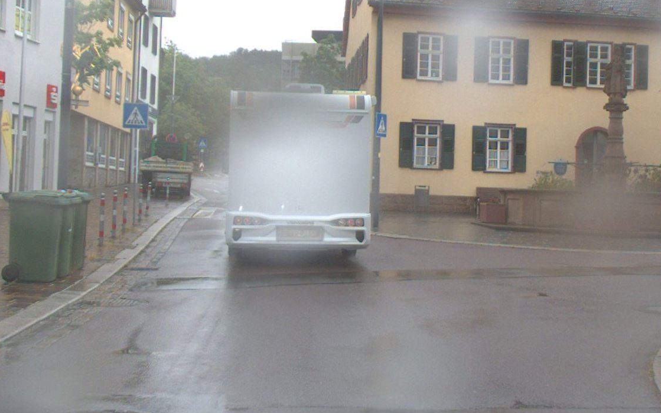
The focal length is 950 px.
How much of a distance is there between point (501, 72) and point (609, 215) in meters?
12.9

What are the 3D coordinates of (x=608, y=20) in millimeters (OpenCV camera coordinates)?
(10157, -6484, 34124)

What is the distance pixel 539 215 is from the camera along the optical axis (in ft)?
79.9

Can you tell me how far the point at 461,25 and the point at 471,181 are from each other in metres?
5.38

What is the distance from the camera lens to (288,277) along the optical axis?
14.5 m

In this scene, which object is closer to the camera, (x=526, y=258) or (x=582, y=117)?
(x=526, y=258)

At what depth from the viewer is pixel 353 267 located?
48.3ft

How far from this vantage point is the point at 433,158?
34.3m

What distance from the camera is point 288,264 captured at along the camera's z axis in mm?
14580

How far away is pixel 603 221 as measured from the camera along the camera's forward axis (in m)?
22.5

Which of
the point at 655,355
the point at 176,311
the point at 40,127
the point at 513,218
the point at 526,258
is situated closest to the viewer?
the point at 655,355

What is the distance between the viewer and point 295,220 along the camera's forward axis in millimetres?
14453

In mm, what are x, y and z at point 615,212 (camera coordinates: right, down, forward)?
(6820, 145, 22444)

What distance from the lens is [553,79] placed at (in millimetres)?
34405

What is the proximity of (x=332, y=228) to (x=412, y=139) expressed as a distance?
19.9 m

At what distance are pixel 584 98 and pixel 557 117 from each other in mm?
1227

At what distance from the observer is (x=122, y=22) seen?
52.8 meters

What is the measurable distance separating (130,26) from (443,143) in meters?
27.7

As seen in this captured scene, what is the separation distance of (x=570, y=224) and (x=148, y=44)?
42.0 m

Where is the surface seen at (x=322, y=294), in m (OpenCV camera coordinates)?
(-0.10, 1.02, 11.69)

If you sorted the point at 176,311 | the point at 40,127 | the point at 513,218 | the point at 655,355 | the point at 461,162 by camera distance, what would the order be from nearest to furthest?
the point at 655,355, the point at 176,311, the point at 513,218, the point at 40,127, the point at 461,162

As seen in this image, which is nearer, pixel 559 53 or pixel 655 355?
pixel 655 355
